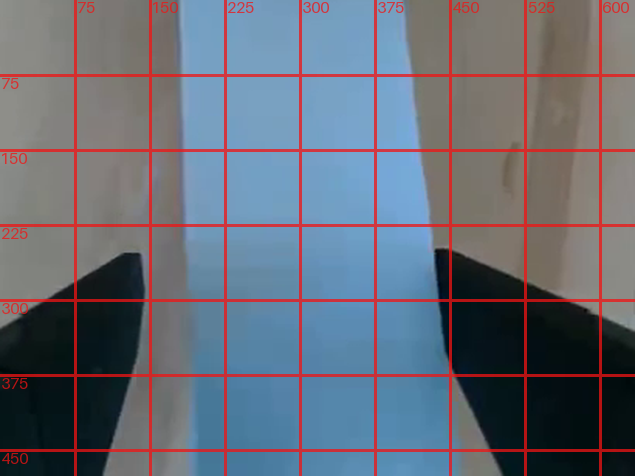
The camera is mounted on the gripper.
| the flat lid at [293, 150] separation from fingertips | 29 mm |
